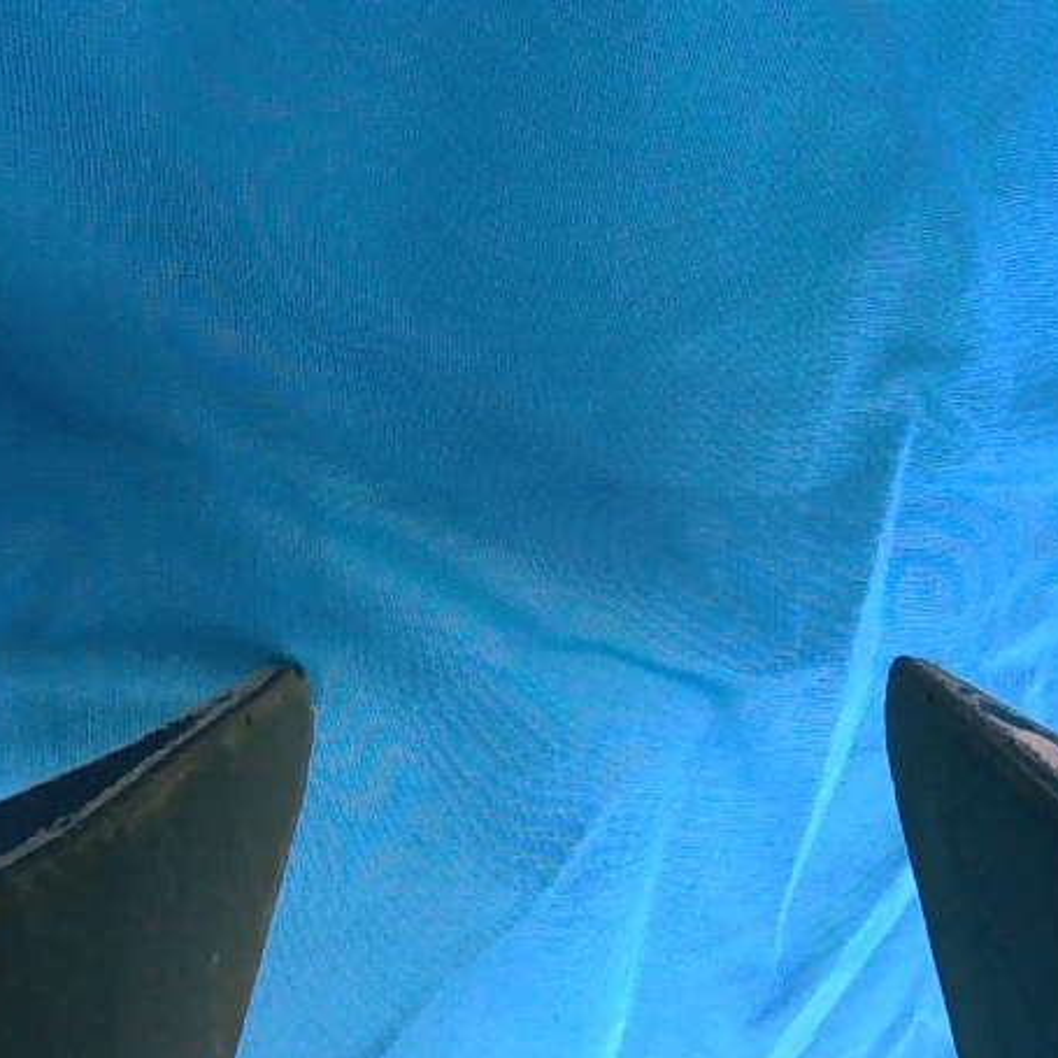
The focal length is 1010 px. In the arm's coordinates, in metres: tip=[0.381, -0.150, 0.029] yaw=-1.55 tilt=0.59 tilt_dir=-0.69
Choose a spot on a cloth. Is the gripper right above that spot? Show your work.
Cloth: at (577, 366)
Where the gripper would land: (543, 627)
Error right in the image ~ 0.006 m
Error up in the image ~ 0.043 m
Image right, in the arm's axes = (cos(yaw), sin(yaw)) = (cos(-1.55), sin(-1.55)) = (0.021, -1.000)
Image up, in the arm's axes = (-sin(yaw), cos(yaw)) = (1.000, 0.021)
Move = error right * image right + error up * image up = 0.006 * (0.021, -1.000) + 0.043 * (1.000, 0.021) = (0.043, -0.005) m
Goal = tip + move = (0.381, -0.150) + (0.043, -0.005) = (0.424, -0.155) m
Distance to move = sqrt(0.043**2 + (-0.005)**2) = 0.043 m
Lined up (within 0.02 m)? 0.043 >= 0.02, so no
